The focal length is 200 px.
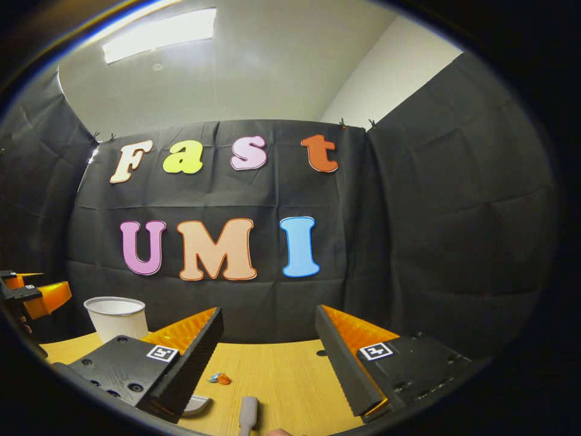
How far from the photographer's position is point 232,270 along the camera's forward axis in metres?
0.80

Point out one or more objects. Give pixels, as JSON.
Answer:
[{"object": "broom handle", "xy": [248, 415]}]

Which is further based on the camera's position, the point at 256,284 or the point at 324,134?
the point at 324,134

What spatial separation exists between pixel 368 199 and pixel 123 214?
1.34 metres

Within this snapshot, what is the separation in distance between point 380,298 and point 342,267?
321 mm

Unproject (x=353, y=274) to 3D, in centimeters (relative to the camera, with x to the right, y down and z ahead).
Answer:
(31.6, 31.1, 88.4)

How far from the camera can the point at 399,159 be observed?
912 millimetres

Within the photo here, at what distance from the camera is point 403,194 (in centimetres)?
89.2

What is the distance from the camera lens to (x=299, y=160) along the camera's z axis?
1017mm

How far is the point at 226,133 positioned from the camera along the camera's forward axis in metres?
1.00

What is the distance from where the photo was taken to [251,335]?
2.379ft

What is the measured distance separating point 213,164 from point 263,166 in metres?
0.26

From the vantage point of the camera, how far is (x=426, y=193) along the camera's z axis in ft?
2.44

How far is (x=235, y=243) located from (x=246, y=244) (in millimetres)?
50

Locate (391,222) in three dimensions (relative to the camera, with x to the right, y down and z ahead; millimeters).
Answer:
(557, 28, 959)

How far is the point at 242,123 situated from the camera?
1.04m
